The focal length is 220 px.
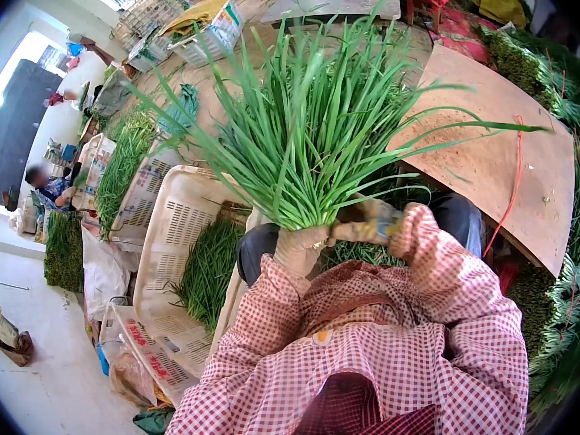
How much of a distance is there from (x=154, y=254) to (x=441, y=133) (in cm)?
105.0

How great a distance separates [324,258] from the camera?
83.6 centimetres

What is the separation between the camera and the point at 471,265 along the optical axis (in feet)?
0.767

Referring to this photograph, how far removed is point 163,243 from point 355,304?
0.797m

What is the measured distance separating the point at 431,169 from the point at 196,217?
928 mm

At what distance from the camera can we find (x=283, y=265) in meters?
0.341

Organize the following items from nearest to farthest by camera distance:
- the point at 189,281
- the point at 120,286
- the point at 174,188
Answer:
the point at 174,188 < the point at 189,281 < the point at 120,286

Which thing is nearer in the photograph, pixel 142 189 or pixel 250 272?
pixel 250 272

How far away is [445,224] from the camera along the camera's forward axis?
33.5 centimetres

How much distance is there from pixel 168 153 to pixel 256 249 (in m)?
0.808

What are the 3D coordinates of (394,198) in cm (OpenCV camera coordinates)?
(38.8, -6.9, 76.3)

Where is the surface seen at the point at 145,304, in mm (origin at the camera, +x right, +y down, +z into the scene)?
(-623, 383, 759)

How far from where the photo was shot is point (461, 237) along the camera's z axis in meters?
0.314

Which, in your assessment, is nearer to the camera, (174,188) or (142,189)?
(174,188)

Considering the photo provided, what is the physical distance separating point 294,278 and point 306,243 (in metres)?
0.060

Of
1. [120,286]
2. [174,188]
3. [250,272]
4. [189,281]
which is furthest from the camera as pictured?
[120,286]

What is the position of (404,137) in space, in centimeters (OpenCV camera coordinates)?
(26.0, -17.9, 43.0)

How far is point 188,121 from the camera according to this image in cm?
125.5

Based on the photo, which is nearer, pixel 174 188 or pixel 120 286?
pixel 174 188

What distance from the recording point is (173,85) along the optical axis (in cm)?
150.7

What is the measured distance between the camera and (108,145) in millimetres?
1328

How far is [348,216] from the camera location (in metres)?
0.388

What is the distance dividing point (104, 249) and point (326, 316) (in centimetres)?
160.5
